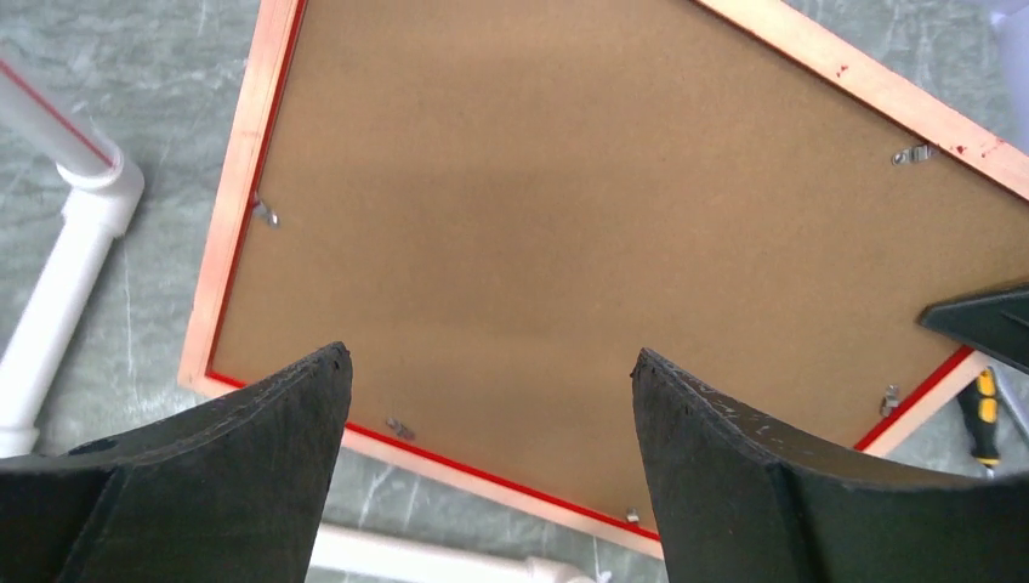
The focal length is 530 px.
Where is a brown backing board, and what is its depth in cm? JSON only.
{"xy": [573, 185], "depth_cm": 25.7}
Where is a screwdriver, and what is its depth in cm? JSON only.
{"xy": [977, 397], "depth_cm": 50.6}
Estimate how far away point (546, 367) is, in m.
0.312
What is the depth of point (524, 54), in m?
0.228
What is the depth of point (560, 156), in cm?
25.0
